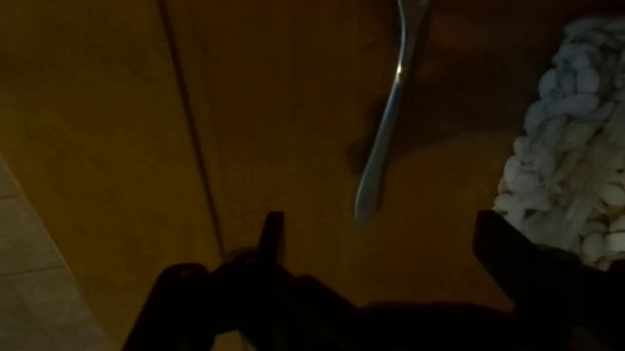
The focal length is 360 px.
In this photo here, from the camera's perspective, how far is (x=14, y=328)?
4.635 ft

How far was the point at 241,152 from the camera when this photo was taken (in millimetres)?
179

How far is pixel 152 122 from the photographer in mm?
160

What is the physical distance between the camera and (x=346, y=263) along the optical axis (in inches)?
9.66

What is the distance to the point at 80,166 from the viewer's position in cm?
16.4

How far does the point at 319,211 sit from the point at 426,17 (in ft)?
0.383

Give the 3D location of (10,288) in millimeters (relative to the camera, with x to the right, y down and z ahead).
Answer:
(-1093, 399, 1289)

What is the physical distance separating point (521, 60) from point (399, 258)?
14.5 cm

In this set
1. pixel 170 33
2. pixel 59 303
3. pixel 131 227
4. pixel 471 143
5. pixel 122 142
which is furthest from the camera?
pixel 59 303

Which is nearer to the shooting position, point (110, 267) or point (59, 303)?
point (110, 267)

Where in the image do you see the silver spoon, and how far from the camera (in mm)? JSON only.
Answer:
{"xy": [385, 127], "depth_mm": 190}

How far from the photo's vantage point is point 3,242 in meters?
1.166

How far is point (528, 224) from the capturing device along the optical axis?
21.7 centimetres

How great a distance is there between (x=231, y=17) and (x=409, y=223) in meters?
0.165

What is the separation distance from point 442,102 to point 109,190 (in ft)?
0.574

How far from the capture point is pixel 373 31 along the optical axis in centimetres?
16.0

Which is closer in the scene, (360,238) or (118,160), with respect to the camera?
(118,160)

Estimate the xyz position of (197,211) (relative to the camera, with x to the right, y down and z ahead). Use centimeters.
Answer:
(-6.4, 1.8, 19.4)
